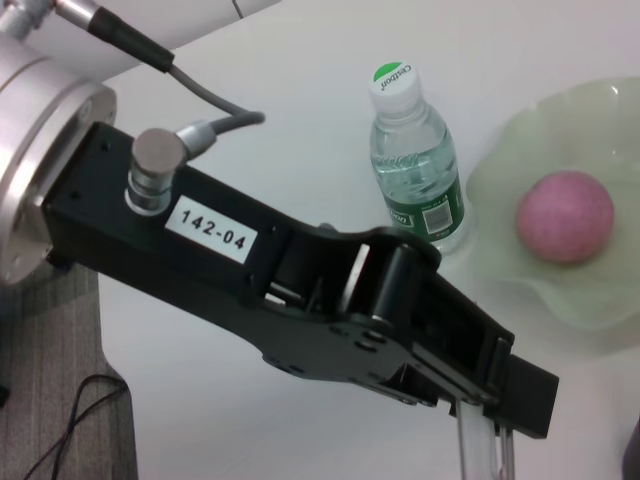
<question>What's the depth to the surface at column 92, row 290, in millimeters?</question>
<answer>1586 millimeters</answer>
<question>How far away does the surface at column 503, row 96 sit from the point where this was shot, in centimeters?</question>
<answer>57.4 centimeters</answer>
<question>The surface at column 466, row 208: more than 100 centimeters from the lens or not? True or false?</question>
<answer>False</answer>
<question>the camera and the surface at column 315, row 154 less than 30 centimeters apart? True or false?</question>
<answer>False</answer>
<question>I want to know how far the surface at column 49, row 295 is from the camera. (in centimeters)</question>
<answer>162.3 centimeters</answer>
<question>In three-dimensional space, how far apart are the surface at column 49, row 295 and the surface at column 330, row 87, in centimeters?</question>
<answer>126.0 centimeters</answer>
